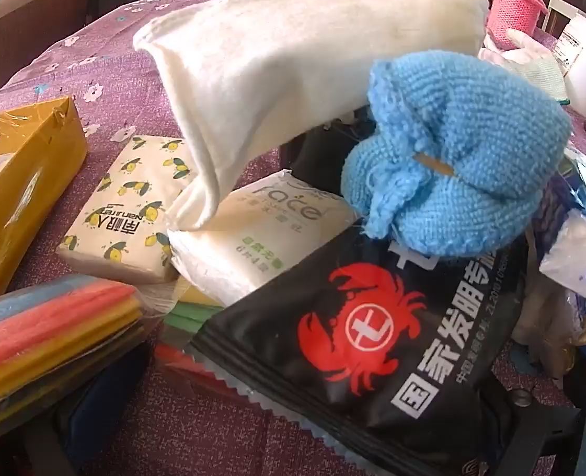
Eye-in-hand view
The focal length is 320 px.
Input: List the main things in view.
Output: Blue cloth, white cloth, black packet, tissue packs, colourful wrapped stack, yellow box
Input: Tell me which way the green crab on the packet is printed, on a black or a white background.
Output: The crab is red, not green; the background is black.
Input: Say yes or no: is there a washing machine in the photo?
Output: No, there isn't one.
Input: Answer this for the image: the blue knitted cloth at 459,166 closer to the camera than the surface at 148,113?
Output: Yes.
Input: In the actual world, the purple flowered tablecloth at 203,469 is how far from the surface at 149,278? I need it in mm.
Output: 69
